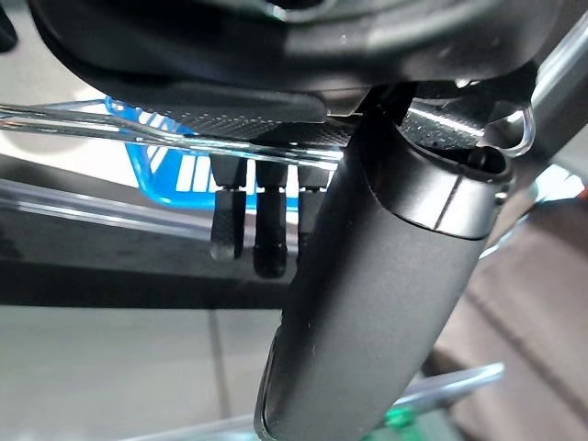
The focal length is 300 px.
- farther from camera: the spot at x=559, y=202 or the spot at x=140, y=320?
[A] the spot at x=559, y=202 [B] the spot at x=140, y=320
- A
- What's the distance from my viewpoint to the spot at x=97, y=352?
[A] 133.9 centimetres [B] 69.6 centimetres
- B
- Could you estimate how far the spot at x=206, y=231 is from the camera?
[A] 126.5 centimetres [B] 41.0 centimetres [C] 72.0 centimetres
- C
- Give the 3D distance separating the spot at x=27, y=60 and the spot at x=206, y=231.
[A] 25.0 centimetres [B] 44.8 centimetres
- B
- please estimate depth for the spot at x=27, y=60
[A] 52.1 centimetres [B] 28.1 centimetres
- A
- What is the depth value of the spot at x=378, y=266?
[A] 6.9 centimetres [B] 13.4 centimetres [C] 3.6 centimetres
- A
- What's the camera depth reading for the spot at x=308, y=356?
[A] 5.9 centimetres [B] 8.3 centimetres [C] 11.9 centimetres [D] 4.1 centimetres
- B
- Give the 3D distance separating the spot at x=97, y=352 and the spot at x=308, y=356.
[A] 50.9 centimetres [B] 82.4 centimetres
- B
